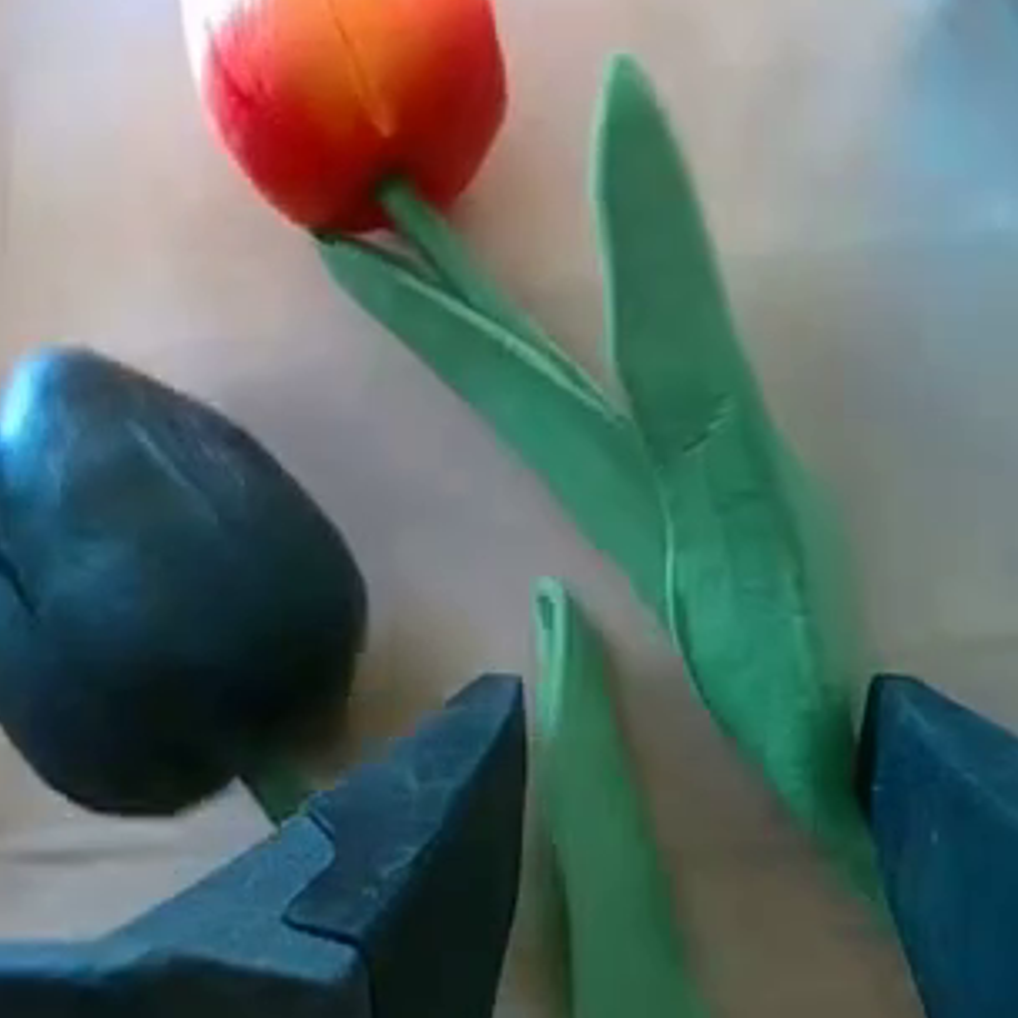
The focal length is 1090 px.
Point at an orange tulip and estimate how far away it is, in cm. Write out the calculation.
Pixel: (353, 68)
Edge pixels: (199, 83), (503, 83)
Size in pixels = 503 − 199 = 304 px
Actual size ≈ 3.2 cm
Depth = focal length × actual size ÷ size in pixels = 1090 × 3.2 ÷ 304 = 11.5 cm
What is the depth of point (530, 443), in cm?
12.3
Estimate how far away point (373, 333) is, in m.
0.13
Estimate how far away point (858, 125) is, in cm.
12.8
